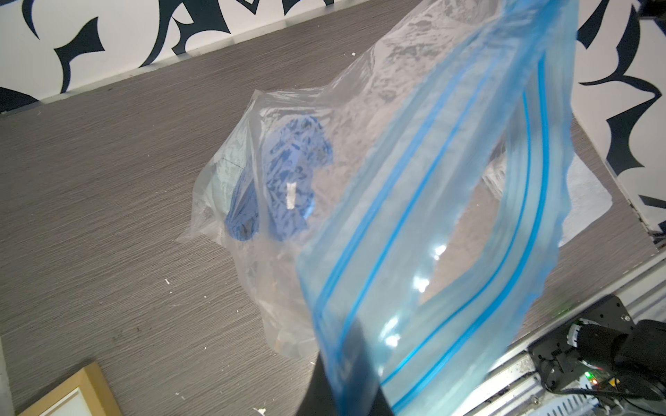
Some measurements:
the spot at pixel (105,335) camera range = 0.36 meters
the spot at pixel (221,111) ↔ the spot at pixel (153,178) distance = 0.17 meters
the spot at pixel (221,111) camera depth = 0.45 meters
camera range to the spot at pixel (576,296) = 0.43 meters
